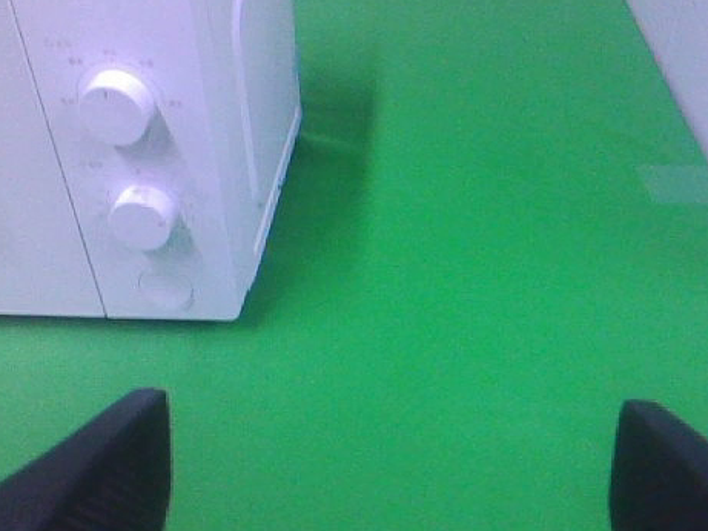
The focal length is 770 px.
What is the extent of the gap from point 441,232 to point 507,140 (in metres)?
0.157

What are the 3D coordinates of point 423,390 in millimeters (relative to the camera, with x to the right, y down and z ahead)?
(45, 81, 498)

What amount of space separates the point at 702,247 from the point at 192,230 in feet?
1.292

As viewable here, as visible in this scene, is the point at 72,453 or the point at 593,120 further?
the point at 593,120

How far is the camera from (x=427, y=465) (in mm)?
456

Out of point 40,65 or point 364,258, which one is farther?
point 364,258

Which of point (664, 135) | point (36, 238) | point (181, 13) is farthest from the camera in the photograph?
point (664, 135)

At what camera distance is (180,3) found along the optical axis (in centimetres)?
39.3

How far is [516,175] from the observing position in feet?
2.220

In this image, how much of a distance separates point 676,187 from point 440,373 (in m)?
0.304

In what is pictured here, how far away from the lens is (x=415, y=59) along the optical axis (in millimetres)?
846

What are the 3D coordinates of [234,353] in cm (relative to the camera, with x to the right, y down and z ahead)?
(-8.1, 6.0, 53.0)

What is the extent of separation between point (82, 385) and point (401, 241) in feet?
0.835

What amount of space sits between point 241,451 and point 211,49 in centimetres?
23.5

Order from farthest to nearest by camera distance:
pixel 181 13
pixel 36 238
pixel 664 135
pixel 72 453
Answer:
1. pixel 664 135
2. pixel 36 238
3. pixel 181 13
4. pixel 72 453

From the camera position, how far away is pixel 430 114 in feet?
2.495

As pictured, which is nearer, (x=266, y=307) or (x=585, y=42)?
(x=266, y=307)

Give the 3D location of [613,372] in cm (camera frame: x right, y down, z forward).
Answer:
(17.3, 7.1, 50.5)

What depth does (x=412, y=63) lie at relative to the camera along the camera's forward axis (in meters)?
0.840

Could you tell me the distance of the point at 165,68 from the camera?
41.4 cm

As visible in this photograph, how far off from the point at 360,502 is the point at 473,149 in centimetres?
37.9

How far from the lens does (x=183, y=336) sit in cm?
54.3

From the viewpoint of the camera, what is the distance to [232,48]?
0.477m
